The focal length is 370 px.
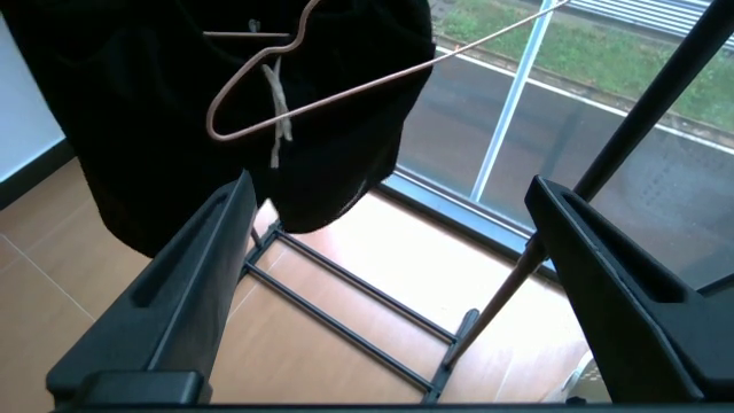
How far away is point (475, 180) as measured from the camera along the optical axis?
1312 millimetres

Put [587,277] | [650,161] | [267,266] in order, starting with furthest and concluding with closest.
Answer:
1. [267,266]
2. [650,161]
3. [587,277]

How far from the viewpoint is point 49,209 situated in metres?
1.390

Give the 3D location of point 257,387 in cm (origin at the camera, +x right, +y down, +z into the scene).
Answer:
(-30.5, 52.1, 106.4)

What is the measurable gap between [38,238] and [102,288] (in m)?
0.375

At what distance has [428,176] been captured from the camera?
1390mm

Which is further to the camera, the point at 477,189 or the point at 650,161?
the point at 477,189

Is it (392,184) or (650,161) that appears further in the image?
(392,184)

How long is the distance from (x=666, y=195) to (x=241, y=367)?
4.173ft

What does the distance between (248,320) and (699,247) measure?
4.356 feet

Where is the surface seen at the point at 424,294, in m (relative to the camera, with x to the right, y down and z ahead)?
(0.196, 0.274, 1.164)

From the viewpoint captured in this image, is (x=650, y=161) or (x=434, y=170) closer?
(x=650, y=161)

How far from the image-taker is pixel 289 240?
1.278m

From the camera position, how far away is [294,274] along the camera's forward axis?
123.3 centimetres

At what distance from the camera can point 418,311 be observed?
113.5 centimetres

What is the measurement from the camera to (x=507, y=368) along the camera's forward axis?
1.038m

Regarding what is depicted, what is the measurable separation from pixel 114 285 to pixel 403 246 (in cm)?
96.8

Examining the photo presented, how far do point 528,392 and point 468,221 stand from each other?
0.544 meters

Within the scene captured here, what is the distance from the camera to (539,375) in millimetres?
1022

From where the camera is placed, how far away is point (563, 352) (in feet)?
3.437

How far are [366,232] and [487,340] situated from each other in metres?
0.515

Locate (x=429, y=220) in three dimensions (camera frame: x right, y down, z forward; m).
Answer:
(0.234, 0.048, 1.301)

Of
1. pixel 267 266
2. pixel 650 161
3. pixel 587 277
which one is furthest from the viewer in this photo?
pixel 267 266
